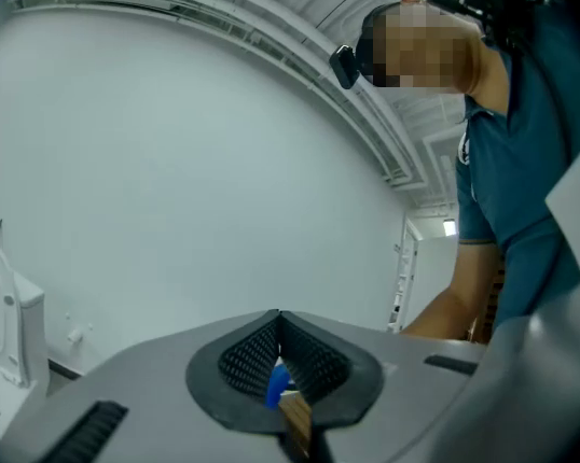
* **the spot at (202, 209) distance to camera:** 76.4 cm
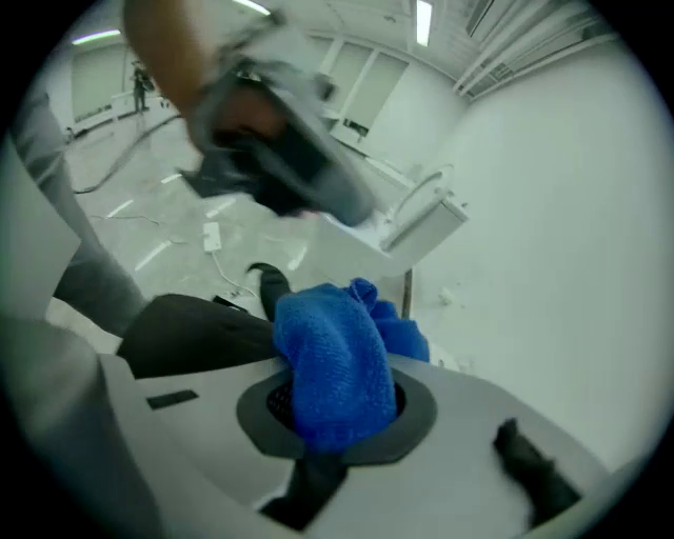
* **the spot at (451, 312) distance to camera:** 66.6 cm
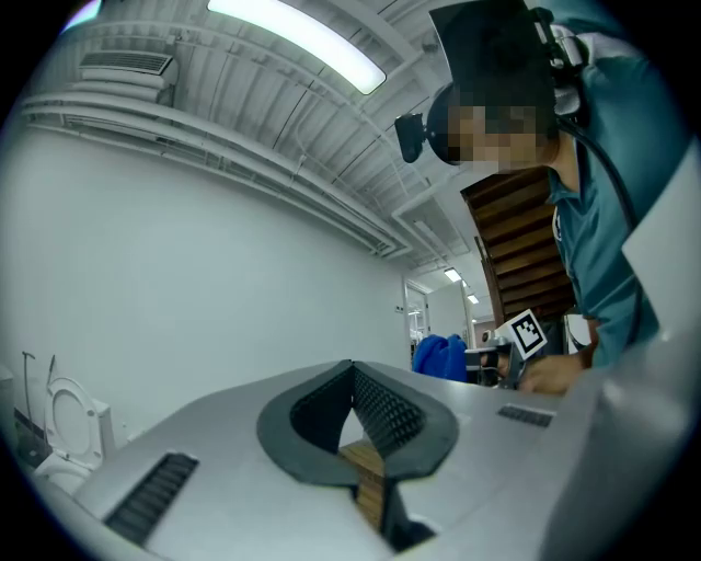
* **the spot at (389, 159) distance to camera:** 140.3 cm
